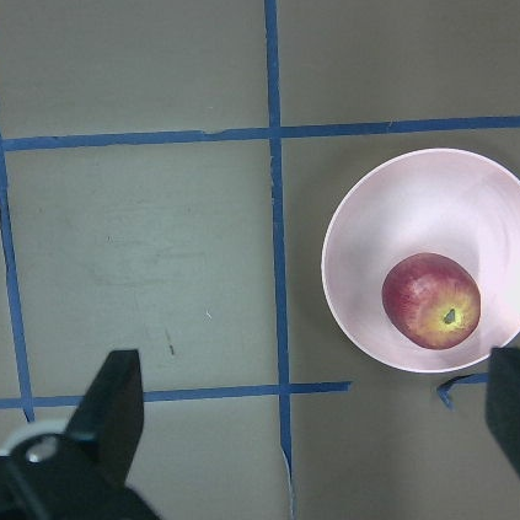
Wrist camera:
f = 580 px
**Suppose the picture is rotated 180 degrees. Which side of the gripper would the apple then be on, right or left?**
left

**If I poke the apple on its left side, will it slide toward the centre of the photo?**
no

